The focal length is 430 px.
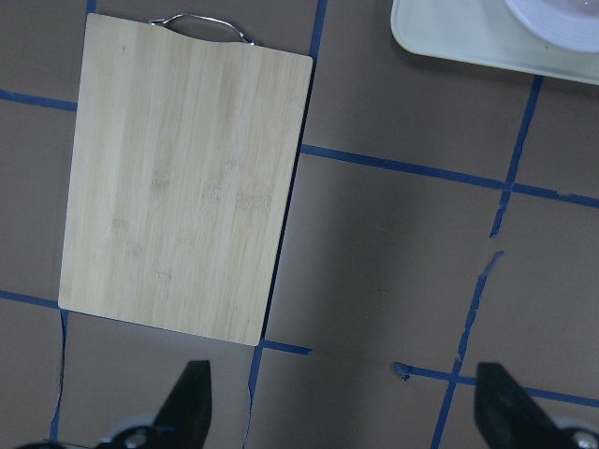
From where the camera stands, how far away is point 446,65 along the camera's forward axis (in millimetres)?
461

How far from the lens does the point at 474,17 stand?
450 millimetres

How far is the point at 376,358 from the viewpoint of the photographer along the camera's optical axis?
52.5cm

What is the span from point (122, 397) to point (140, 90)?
0.376 metres

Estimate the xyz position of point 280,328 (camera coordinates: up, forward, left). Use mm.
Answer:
(-127, 522, 28)

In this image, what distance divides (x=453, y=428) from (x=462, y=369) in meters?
0.081

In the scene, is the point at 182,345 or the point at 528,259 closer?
the point at 528,259

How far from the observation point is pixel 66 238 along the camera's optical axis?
503 millimetres

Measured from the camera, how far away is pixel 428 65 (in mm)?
462

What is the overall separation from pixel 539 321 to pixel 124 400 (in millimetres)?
517

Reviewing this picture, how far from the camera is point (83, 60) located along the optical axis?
18.41 inches

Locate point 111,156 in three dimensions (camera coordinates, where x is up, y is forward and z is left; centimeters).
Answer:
(7.5, 48.4, 21.4)

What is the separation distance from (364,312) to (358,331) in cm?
2.5

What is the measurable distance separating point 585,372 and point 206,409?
21.32 inches

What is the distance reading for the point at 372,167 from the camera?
19.03 inches

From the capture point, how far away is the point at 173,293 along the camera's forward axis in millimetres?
509

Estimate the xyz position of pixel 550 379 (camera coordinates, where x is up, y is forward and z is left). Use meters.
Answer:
(-0.188, 0.521, -0.299)

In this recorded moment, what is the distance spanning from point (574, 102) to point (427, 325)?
29.4 cm

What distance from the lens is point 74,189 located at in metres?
0.492

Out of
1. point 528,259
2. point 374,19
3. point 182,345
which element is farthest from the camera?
point 182,345

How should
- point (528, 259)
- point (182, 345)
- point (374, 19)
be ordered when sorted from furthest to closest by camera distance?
point (182, 345)
point (528, 259)
point (374, 19)

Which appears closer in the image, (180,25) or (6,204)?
(180,25)

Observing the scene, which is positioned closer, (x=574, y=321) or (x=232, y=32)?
(x=232, y=32)
